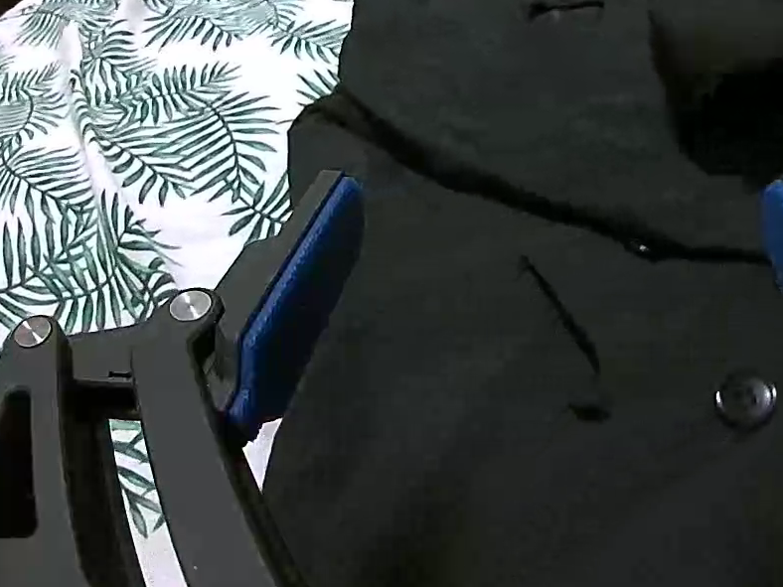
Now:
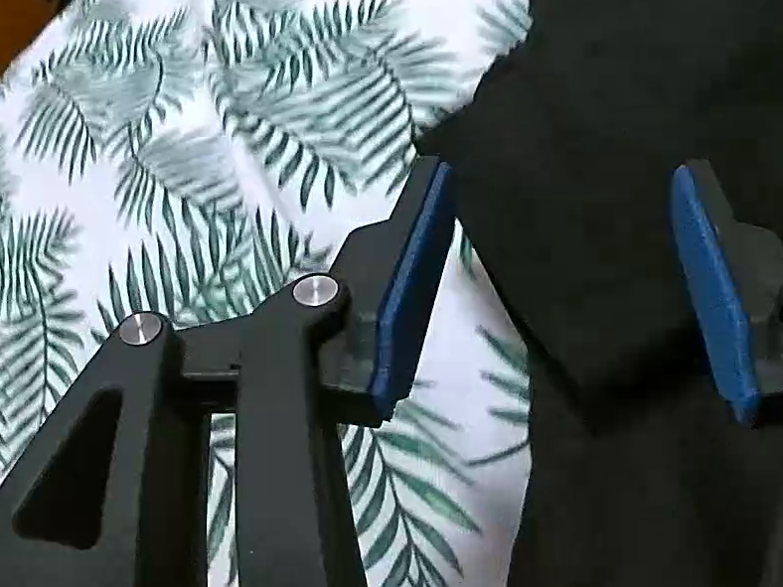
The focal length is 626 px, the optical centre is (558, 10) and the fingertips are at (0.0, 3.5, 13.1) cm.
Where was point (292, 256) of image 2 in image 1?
[126, 235]
